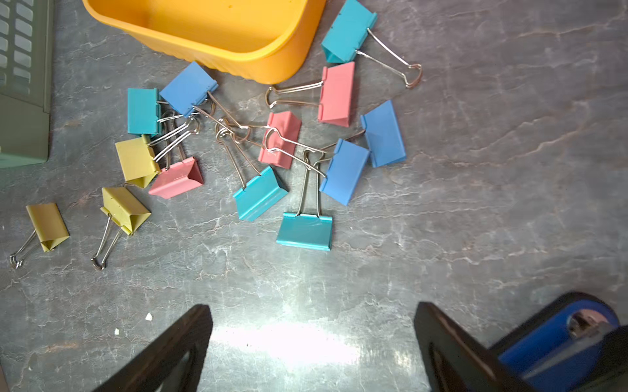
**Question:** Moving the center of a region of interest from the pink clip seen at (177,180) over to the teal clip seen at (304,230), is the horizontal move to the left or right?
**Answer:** right

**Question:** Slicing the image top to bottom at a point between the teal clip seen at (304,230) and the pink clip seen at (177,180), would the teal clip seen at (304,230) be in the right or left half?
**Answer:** right

